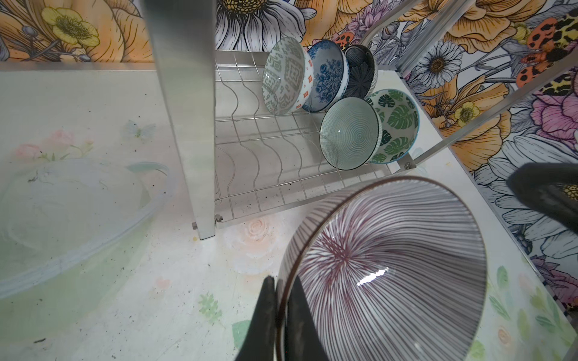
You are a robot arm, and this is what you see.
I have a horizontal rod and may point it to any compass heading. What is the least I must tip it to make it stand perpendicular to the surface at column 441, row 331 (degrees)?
35

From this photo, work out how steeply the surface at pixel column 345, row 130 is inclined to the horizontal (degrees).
80

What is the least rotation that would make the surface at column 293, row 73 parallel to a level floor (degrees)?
86

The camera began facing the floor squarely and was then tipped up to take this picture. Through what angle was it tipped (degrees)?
31

